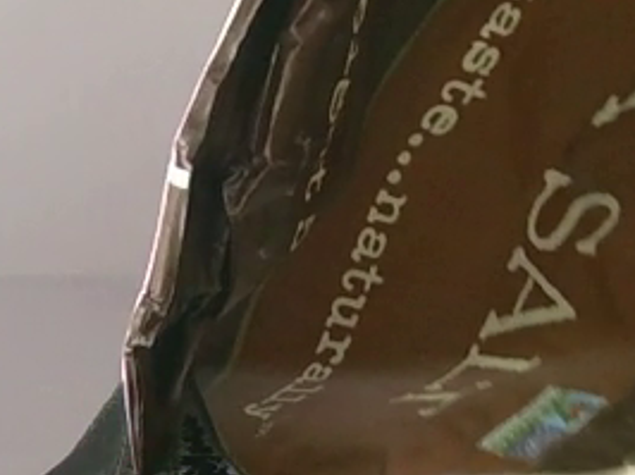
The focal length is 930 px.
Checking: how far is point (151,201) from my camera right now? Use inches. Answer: 22.9
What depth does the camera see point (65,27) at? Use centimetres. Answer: 44.8
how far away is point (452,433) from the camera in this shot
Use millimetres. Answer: 174
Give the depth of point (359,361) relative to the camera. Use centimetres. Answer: 16.0
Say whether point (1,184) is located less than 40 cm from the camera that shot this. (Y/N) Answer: N.
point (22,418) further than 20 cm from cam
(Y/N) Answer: Y.
